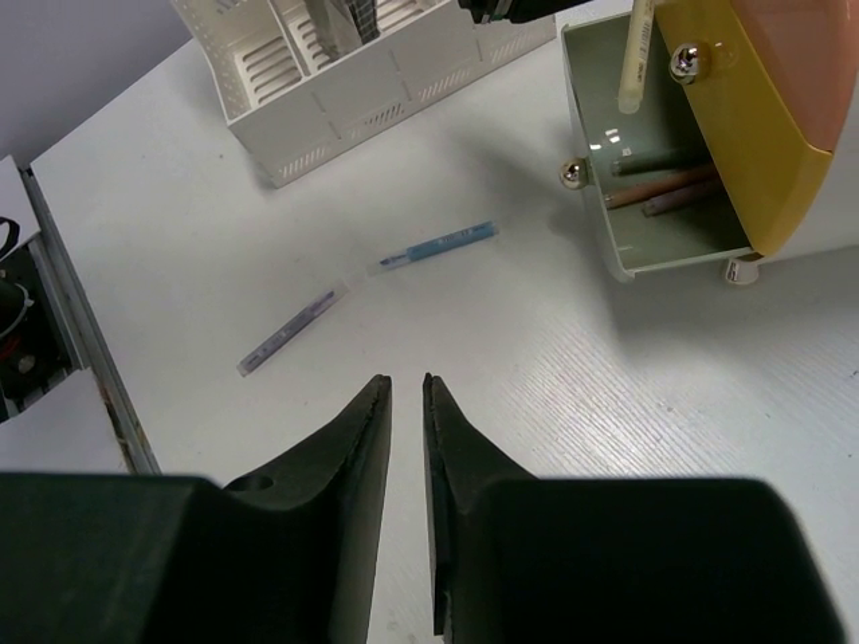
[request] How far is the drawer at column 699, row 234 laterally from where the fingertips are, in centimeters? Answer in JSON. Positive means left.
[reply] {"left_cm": -19.8}
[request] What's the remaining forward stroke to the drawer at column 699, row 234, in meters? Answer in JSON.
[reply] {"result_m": 0.208}
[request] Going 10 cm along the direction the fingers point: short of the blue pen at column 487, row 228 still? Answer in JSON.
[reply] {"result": true}
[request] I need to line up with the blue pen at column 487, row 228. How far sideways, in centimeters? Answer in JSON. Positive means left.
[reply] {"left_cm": -5.3}
